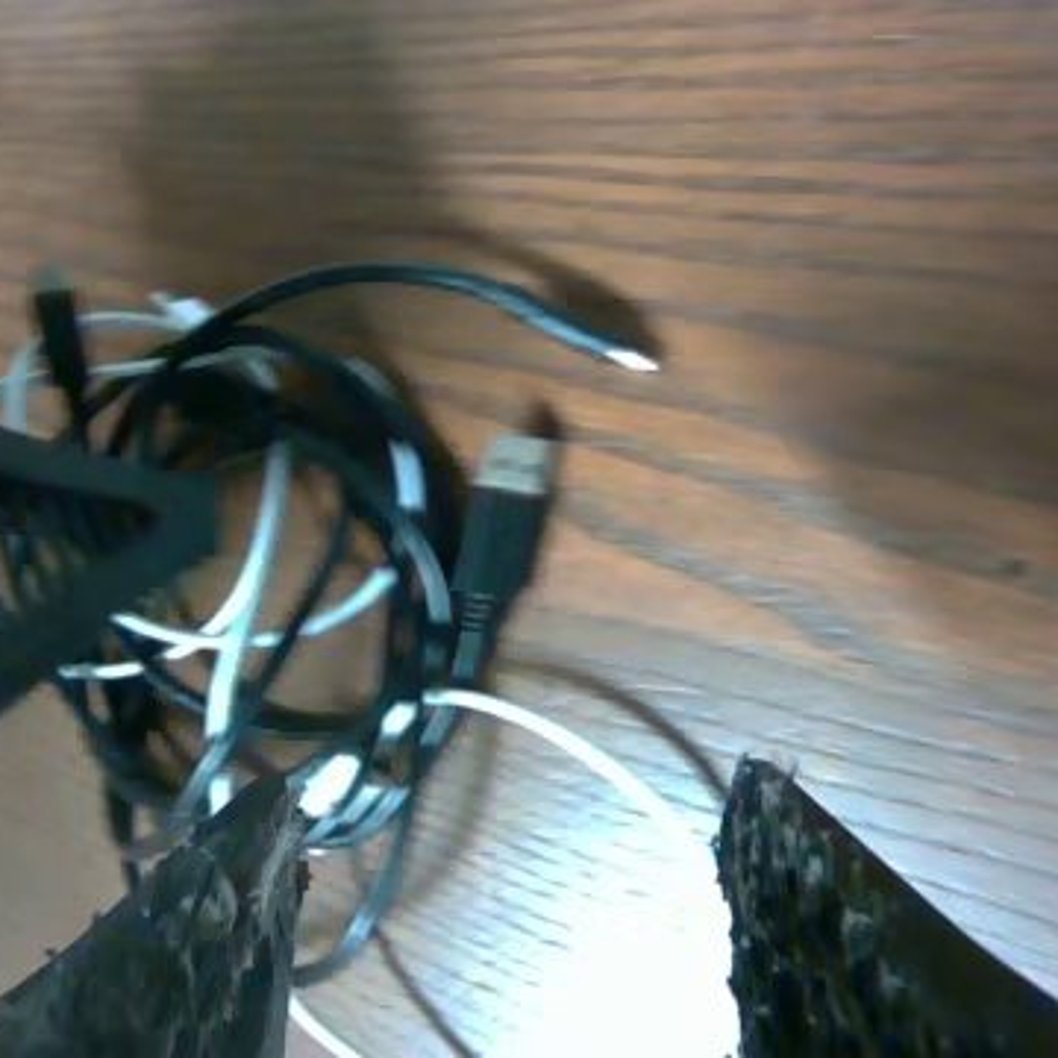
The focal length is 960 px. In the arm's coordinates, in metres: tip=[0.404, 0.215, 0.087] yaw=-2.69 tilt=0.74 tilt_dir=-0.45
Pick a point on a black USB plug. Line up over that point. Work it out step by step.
Black USB plug: pixel (506, 518)
Going straight down, the gripper lands at: (737, 772)
Offset right in the image ≈ -0.043 m
Offset up in the image ≈ 0.049 m
Image right, in the arm's axes = (cos(yaw), sin(yaw)) = (cos(-2.69), sin(-2.69)) = (-0.900, -0.436)
Image up, in the arm's axes = (-sin(yaw), cos(yaw)) = (0.436, -0.900)
Move = offset right × image right + offset up × image up = -0.043 × (-0.900, -0.436) + 0.049 × (0.436, -0.900) = (0.060, -0.025) m
Goal = tip + move = (0.404, 0.215) + (0.060, -0.025) = (0.464, 0.190) m
Distance to move = √(0.060² + (-0.025)²) = 0.065 m
Lined up before moving (within 0.02 m)? 0.065 ≥ 0.02, so no
